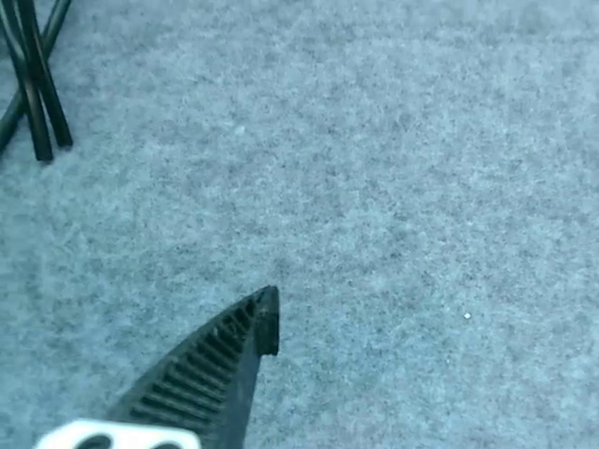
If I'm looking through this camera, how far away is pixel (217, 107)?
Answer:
~16.3 cm
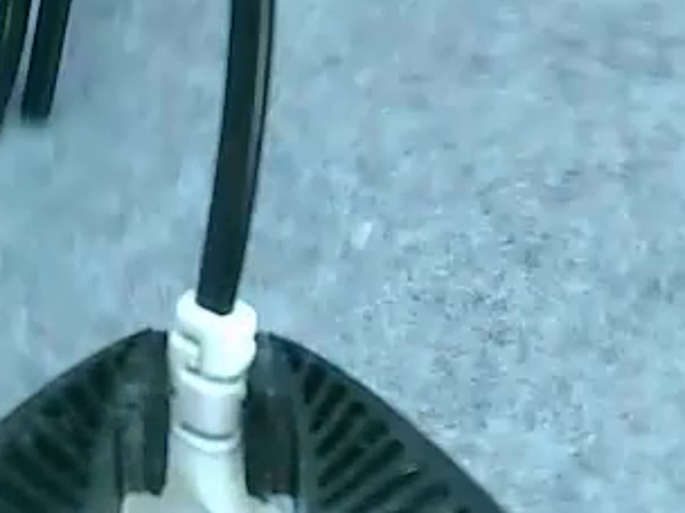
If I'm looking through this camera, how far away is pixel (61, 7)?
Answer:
~17.9 cm
